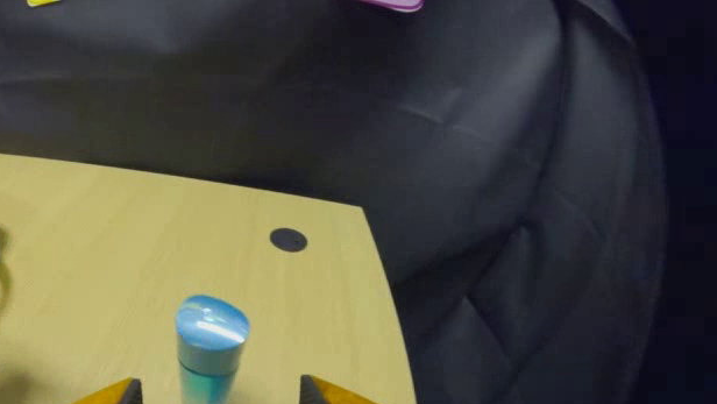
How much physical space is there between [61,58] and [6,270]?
46.0 centimetres

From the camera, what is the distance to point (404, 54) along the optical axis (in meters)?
0.609

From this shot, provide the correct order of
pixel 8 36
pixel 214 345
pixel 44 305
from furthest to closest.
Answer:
pixel 8 36 → pixel 44 305 → pixel 214 345

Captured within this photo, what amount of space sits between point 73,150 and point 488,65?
0.814 meters

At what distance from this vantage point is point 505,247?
0.885 m

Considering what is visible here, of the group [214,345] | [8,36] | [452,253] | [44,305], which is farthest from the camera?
[452,253]

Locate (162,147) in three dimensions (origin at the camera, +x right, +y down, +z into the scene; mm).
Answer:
(-343, -122, 619)

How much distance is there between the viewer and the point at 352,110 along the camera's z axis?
644mm

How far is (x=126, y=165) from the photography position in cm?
62.7

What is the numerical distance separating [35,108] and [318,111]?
1.793ft

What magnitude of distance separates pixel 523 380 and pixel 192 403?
848mm

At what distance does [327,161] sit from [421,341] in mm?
675

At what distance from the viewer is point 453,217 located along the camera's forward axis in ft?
2.632

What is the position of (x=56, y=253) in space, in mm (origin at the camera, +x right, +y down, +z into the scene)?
(-378, 67, 372)

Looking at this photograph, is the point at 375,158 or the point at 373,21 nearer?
the point at 373,21

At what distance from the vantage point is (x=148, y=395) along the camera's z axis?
0.257 m

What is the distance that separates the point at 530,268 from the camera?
82.4cm

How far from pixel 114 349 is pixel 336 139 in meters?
0.516

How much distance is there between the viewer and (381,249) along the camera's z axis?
81.9 cm

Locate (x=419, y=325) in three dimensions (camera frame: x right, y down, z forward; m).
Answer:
(0.186, 0.361, 0.990)

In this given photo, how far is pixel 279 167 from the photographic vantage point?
26.79 inches

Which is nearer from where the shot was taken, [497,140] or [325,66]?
[325,66]

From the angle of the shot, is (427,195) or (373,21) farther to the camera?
(427,195)
